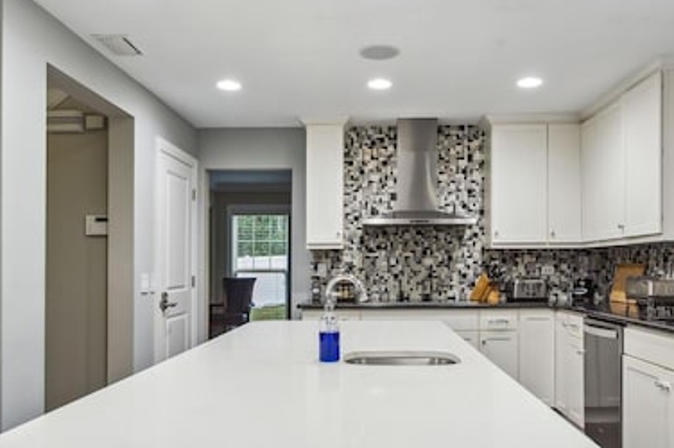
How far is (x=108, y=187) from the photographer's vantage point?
404 cm

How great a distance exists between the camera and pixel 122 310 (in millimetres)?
3900

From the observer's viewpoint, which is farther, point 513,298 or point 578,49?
point 513,298

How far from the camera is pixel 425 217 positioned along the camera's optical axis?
4.75 m

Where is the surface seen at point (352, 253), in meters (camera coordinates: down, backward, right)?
(0.26, -5.12, 0.14)

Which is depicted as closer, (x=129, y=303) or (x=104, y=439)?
(x=104, y=439)

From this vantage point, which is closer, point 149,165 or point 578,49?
point 578,49

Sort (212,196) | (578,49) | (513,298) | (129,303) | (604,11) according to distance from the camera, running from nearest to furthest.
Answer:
(604,11) < (578,49) < (129,303) < (513,298) < (212,196)

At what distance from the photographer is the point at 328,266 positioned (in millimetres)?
5183

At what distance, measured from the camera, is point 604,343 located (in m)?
3.40

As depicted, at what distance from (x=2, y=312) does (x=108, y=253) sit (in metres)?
1.50

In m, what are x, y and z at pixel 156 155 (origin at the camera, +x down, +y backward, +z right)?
(-0.50, -4.38, -1.31)

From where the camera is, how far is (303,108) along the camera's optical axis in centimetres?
462

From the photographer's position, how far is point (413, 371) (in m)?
1.66

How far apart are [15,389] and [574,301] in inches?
151

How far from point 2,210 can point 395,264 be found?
3.22 metres

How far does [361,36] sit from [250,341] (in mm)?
1697

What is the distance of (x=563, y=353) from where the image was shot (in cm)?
420

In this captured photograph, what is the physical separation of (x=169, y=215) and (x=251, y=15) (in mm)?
2111

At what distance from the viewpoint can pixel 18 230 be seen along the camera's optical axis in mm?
2645

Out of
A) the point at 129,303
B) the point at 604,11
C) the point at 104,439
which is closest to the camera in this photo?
the point at 104,439

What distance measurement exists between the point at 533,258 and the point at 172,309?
3.00 meters

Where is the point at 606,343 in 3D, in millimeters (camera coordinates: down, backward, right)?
(702, -3368, 1588)
